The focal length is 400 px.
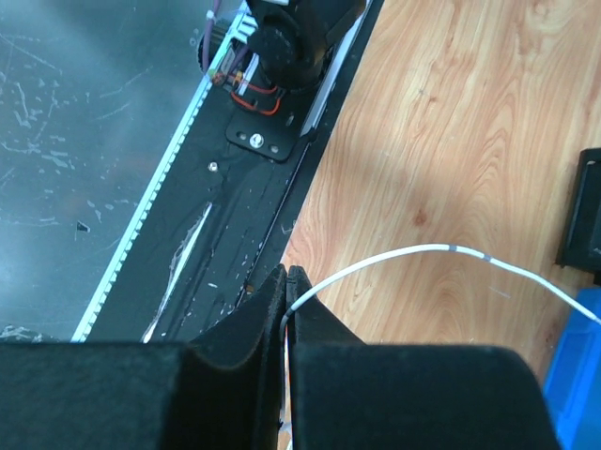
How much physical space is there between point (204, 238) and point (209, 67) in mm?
185

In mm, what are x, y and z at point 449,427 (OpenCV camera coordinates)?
(11, 15, 30)

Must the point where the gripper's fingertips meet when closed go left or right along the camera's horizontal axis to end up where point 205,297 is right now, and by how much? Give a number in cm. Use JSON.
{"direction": "left", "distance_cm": 8.8}

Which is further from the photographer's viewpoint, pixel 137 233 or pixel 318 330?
pixel 137 233

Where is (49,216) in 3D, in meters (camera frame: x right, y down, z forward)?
(-0.250, -0.009, 0.403)

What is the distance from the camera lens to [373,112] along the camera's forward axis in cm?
42.6

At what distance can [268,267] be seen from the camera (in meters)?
0.399

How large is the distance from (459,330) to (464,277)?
5.1 cm

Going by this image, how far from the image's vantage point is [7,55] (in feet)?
1.422

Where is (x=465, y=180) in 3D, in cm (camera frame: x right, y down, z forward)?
(17.0, -4.6, 41.3)

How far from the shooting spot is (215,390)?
0.044m

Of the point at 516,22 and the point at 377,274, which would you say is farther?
the point at 516,22

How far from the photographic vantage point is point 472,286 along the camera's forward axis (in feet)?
1.293

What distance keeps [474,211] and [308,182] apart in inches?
6.76

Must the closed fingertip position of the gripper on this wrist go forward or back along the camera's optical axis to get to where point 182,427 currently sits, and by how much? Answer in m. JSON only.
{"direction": "back", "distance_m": 0.115}

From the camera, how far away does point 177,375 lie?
0.108 ft

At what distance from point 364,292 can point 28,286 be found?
0.326m

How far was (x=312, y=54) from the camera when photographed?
1.018ft

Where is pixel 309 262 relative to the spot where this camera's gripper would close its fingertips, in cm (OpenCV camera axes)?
(1.3, 1.8, 24.9)

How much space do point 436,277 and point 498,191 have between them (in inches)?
4.41

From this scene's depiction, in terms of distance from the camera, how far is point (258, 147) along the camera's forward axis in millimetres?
409

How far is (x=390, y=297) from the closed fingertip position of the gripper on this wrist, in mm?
265

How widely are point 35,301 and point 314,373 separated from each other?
44.4cm

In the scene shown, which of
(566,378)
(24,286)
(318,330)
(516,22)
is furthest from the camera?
(516,22)

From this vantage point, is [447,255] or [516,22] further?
[516,22]

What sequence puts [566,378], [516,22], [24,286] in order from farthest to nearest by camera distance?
1. [516,22]
2. [24,286]
3. [566,378]

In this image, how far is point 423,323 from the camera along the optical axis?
0.388 metres
